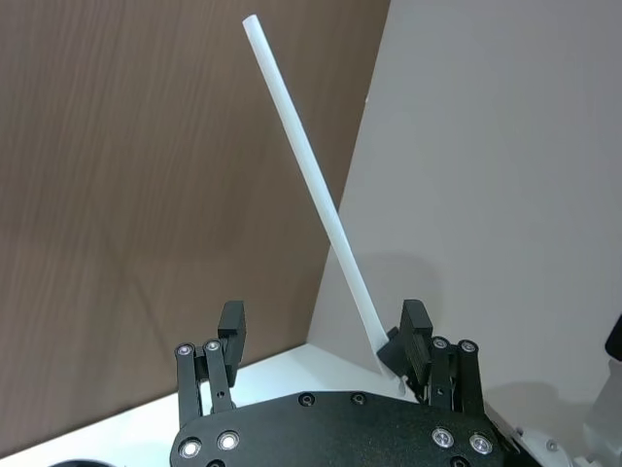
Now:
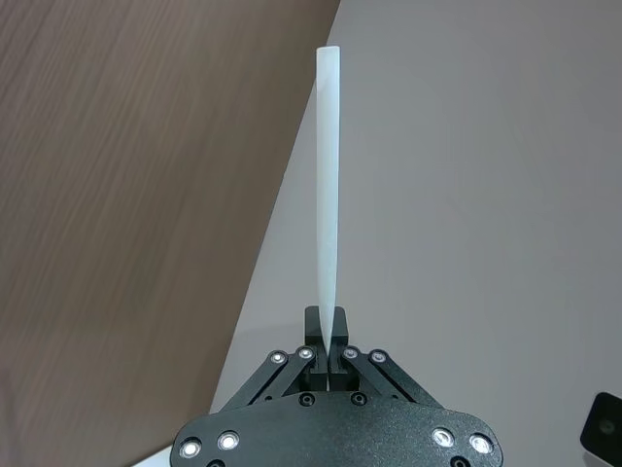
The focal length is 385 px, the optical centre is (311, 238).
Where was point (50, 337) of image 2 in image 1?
[166, 263]
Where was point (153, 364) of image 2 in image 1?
[250, 288]
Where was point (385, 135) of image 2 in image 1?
[466, 54]
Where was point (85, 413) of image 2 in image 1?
[200, 323]
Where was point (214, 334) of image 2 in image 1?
[304, 265]
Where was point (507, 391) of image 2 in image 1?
[602, 319]
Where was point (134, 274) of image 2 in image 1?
[225, 214]
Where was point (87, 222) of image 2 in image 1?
[181, 173]
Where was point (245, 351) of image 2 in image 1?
[335, 281]
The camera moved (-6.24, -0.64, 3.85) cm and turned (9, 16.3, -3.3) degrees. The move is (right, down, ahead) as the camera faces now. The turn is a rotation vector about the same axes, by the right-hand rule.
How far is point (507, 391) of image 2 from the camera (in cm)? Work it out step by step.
Match in image 1: (602, 319)
Lens distortion: small
Without the rotation = (602, 319) rotated by (-9, -16.3, 3.3) degrees = (460, 380)
Shift in x = 460 - 507 = -47 px
Pixels from centre = 460 - 311 = 149 px
Depth = (focal length * move right - pixels from centre * move ahead) / shift = (385 * (-6.24) - 149 * 3.85) / (-47) = (-2402.4 - 573.65) / (-47) = -2976.05 / (-47) = 63.3 cm
